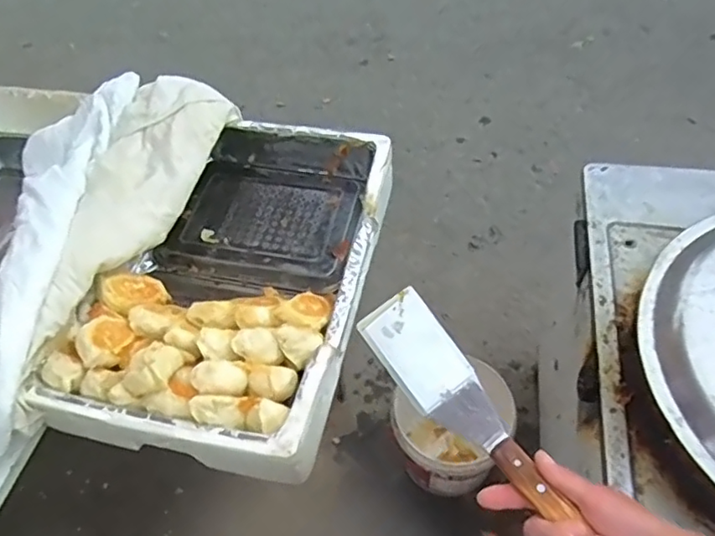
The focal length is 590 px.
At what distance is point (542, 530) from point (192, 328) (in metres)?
0.551

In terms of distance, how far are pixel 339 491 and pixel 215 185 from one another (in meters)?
0.787

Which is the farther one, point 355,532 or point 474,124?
point 474,124

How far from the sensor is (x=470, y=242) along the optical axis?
6.334ft

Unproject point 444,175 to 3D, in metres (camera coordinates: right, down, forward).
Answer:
(0.308, -0.327, 2.094)

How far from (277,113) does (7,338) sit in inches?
73.17

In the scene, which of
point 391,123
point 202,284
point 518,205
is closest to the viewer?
point 202,284

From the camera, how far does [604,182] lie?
1103 millimetres

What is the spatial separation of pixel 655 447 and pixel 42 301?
855mm

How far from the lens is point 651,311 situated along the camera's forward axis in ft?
2.737

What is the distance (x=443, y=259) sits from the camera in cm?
181.0

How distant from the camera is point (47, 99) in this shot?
1165 millimetres

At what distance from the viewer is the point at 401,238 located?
1.939 metres

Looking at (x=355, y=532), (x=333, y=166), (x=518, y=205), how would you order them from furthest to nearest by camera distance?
(x=518, y=205), (x=355, y=532), (x=333, y=166)

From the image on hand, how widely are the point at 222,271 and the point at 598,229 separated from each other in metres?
0.655

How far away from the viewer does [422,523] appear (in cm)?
141.0

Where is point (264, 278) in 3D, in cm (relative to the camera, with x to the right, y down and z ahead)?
(-15.5, 1.7, 98.7)

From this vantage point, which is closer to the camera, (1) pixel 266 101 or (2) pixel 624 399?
(2) pixel 624 399

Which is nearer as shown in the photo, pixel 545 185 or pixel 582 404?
pixel 582 404

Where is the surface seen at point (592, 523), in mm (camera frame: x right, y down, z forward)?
(189, 206, 479)

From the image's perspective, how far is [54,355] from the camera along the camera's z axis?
791mm

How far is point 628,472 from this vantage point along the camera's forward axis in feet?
2.552

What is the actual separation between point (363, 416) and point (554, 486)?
108.2 cm
